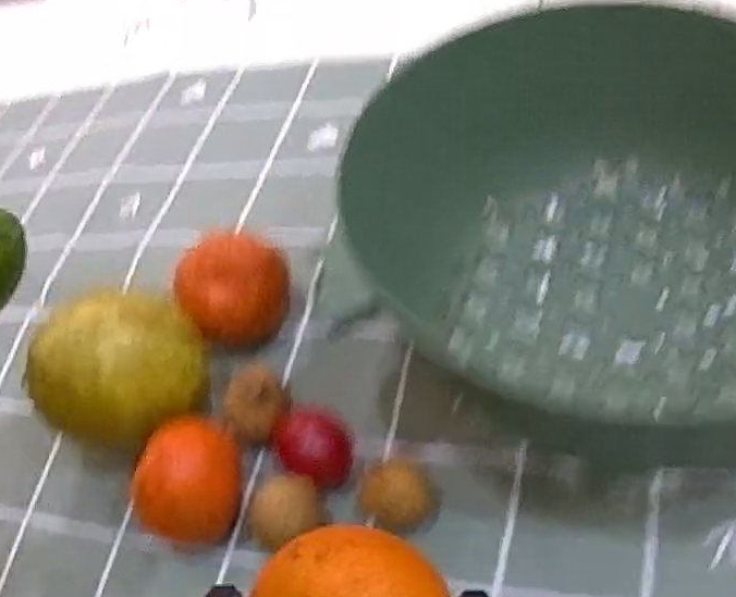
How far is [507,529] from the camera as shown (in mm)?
259

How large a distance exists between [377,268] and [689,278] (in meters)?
0.14

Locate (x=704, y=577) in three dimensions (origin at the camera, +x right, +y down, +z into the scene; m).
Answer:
(0.107, 0.085, 0.231)

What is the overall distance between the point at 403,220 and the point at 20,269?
5.23 inches

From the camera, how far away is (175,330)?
291 mm

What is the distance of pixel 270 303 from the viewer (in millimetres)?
317

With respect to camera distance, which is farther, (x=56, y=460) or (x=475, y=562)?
(x=56, y=460)

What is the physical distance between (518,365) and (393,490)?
0.242ft

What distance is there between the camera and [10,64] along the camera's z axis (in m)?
0.58

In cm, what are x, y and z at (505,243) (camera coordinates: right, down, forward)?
(5.7, -2.4, 33.7)

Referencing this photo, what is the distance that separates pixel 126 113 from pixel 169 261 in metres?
0.15

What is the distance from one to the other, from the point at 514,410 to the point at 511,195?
148mm

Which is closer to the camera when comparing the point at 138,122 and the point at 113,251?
the point at 113,251

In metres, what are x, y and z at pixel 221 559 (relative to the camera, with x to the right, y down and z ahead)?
(-0.052, 0.091, 0.274)

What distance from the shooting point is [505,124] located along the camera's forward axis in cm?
32.8

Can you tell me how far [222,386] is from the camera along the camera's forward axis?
322 millimetres

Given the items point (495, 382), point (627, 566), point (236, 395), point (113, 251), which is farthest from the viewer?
point (113, 251)

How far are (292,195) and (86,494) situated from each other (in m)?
0.17

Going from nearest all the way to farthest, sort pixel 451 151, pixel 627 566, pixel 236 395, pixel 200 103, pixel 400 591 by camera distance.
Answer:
pixel 400 591 → pixel 627 566 → pixel 236 395 → pixel 451 151 → pixel 200 103

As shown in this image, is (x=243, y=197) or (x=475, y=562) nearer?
(x=475, y=562)

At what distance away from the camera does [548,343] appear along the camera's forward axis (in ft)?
0.99

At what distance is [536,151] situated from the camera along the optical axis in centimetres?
33.9

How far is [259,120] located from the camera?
0.44 metres
